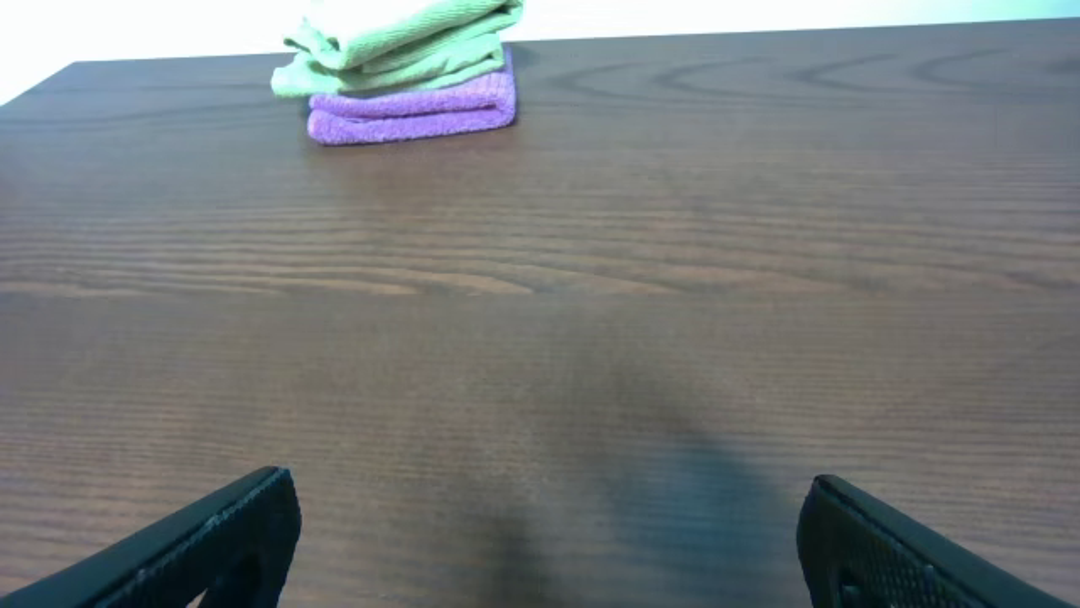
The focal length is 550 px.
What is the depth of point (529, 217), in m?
0.33
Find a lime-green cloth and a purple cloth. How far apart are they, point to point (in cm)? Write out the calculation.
Lime-green cloth: at (426, 48), depth ≈ 40.2 cm
Purple cloth: at (475, 107), depth ≈ 40.5 cm
Offset across the image ≈ 5.6 cm
Depth offset = 40.5 - 40.2 = 0.3 cm
Straight-line distance = √(offset across the image² + depth offset²) = √(5.6² + 0.3²) = 5.6 cm
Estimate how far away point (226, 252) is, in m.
0.33
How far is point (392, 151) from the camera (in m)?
0.40
